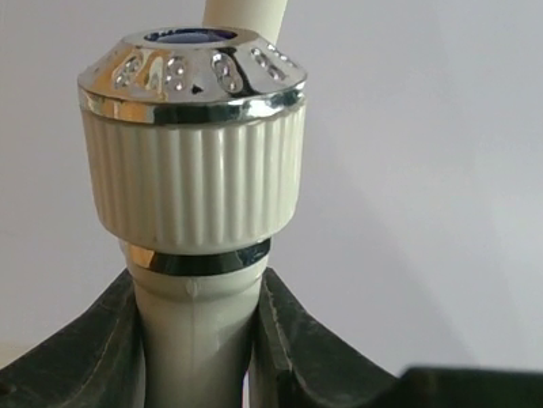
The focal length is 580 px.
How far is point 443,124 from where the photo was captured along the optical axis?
59.3cm

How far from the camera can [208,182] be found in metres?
0.097

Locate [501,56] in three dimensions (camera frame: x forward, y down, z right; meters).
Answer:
(0.585, -0.139, 0.215)

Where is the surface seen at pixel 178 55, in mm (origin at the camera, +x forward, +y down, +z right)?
(96, -25, -16)

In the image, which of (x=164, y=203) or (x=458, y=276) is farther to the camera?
(x=458, y=276)

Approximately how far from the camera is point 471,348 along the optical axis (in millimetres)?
680

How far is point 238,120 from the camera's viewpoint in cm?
9.4

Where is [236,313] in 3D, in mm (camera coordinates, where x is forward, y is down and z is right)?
(114, 21, -7)

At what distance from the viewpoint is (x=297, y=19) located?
20.88 inches

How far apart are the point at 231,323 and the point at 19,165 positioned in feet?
1.494

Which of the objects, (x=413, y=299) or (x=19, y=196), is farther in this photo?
(x=413, y=299)

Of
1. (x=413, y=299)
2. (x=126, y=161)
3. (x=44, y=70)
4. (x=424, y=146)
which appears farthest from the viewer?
(x=413, y=299)

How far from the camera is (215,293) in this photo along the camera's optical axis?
0.109m

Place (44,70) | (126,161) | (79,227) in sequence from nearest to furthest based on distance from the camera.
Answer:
(126,161)
(44,70)
(79,227)

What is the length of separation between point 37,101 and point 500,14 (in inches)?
16.99

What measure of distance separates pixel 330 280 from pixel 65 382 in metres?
0.549

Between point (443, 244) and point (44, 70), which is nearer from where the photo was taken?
point (44, 70)

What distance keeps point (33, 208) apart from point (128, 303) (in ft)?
1.485

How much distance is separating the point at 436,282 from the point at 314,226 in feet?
0.506

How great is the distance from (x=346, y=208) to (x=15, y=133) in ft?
1.065

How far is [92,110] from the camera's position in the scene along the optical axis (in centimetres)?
9.6

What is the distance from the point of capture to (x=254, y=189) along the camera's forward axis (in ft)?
0.333

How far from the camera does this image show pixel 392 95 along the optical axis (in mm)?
572
